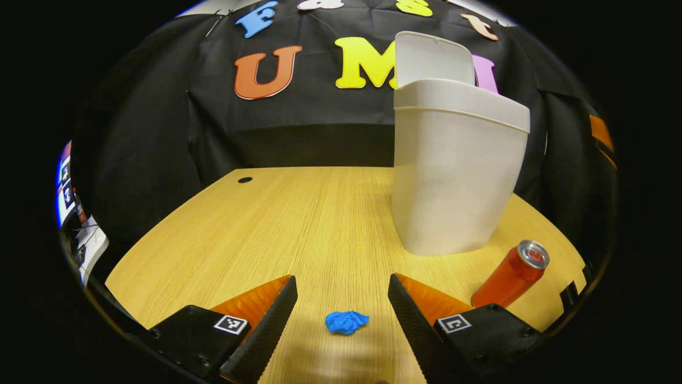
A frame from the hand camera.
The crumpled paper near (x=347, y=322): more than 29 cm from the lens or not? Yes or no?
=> No.
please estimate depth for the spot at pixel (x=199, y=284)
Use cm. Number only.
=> 18
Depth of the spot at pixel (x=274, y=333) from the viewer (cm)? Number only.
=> 8
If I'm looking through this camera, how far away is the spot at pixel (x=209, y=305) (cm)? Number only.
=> 15
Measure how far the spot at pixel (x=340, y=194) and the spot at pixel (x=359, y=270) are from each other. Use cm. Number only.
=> 24
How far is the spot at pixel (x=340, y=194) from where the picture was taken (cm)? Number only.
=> 45
